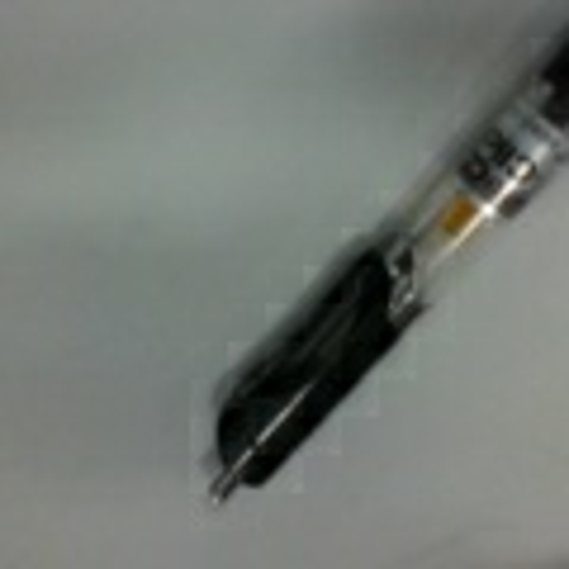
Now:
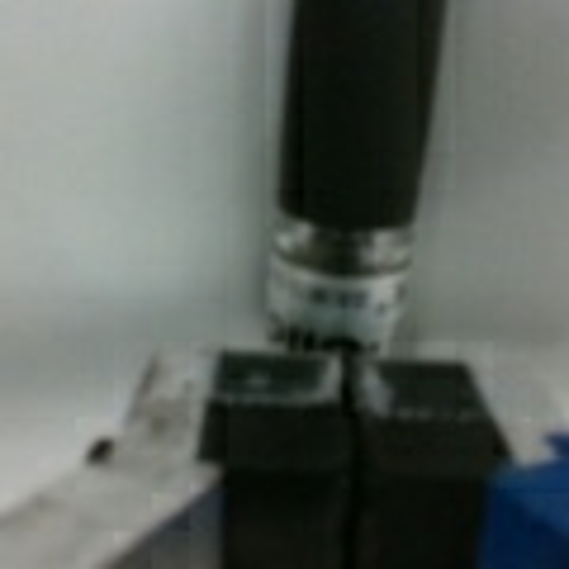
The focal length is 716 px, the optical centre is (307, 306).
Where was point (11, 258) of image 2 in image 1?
[293, 117]
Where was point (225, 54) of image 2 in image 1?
out of view
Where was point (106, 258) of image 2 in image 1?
[351, 115]
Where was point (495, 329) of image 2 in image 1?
out of view
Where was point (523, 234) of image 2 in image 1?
out of view
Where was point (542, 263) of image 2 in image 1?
out of view
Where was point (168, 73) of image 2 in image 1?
out of view
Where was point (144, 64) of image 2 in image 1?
out of view
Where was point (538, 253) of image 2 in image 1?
out of view
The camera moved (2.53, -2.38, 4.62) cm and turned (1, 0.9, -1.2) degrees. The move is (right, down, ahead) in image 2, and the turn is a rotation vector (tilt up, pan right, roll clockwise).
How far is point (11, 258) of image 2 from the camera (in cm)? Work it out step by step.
Same point in image 1: (293, 117)
Lens distortion: small
Without the rotation = (293, 117) rotated by (-1, -0.9, 1.2) degrees = (286, 130)
Disparity in x = 286 - 11 = 275 px
Pixels from centre = 286 - 307 = -21 px
Depth = (focal length × move right - pixels from centre × move ahead) / disparity = (716 × 2.53 - (-21) × 4.62) / 275 = (1811.48 - (-97.02)) / 275 = 1908.5 / 275 = 6.9 cm
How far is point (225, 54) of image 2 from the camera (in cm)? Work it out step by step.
Same point in image 1: out of view, so can't triangulate
Depth ≈ 6.1 cm
